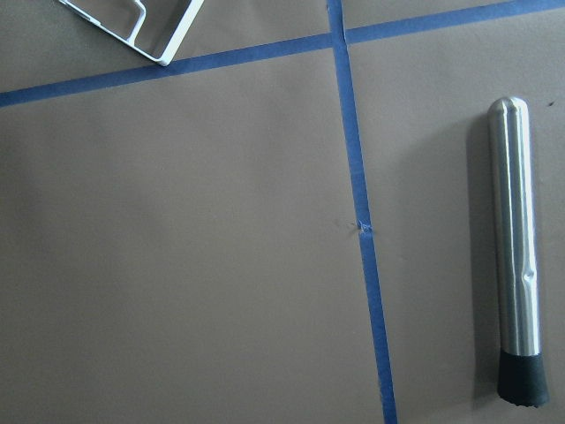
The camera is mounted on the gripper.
- Tell me how far into the scene the spot at (x=420, y=38) sits, measured from the camera. [millimetres]
- 279 millimeters
- How far is the spot at (x=166, y=275) from where the picture was taken in millimetres?
- 308 millimeters
- I'd like the distance from the camera to the spot at (x=275, y=286). [millimetres]
- 304 millimeters
- What's the depth of the spot at (x=154, y=283) in this frame in millimetres?
- 309 millimeters
- Guess how far the spot at (x=86, y=55) is from the lens. [millimetres]
- 293 millimeters
- Compute the norm of the vector from the spot at (x=469, y=262) to the spot at (x=166, y=275). [millimetres]
- 221 millimeters
